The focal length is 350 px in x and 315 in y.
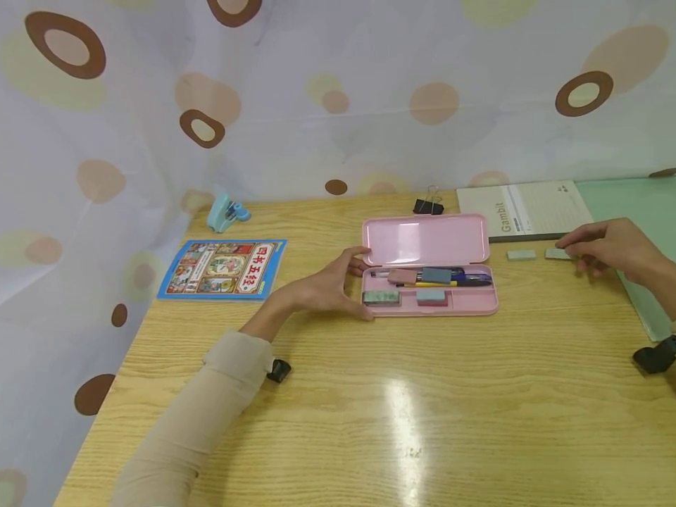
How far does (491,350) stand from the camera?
0.456m

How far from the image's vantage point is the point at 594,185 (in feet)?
1.958

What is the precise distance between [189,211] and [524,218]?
2.130ft

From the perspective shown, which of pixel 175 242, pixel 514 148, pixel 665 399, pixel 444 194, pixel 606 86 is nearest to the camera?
pixel 665 399

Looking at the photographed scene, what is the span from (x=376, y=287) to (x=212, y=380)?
0.873ft

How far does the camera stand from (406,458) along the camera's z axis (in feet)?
1.319

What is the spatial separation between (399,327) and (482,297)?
0.431ft

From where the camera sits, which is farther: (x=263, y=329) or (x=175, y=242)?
(x=175, y=242)

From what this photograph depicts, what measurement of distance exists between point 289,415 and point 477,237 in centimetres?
39.3

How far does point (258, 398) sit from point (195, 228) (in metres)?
0.414

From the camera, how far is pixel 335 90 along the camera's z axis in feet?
1.709

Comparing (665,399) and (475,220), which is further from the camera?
(475,220)

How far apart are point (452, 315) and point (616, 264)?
0.221 metres

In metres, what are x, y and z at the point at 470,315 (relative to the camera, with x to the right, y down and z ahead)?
(0.192, 0.100, 0.491)

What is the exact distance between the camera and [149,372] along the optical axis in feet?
1.813

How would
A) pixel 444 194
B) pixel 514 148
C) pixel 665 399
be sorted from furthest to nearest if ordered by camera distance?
1. pixel 444 194
2. pixel 514 148
3. pixel 665 399

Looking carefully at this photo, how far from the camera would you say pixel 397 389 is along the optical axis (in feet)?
1.481

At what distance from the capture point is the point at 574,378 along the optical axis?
1.344ft

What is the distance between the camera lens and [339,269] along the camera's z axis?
51.9 centimetres

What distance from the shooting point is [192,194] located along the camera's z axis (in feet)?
2.382

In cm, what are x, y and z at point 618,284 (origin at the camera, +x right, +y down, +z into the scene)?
(40.4, 5.0, 47.2)

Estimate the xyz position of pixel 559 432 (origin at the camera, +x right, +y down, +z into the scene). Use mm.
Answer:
(255, 228, 381)

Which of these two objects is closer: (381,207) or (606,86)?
(606,86)
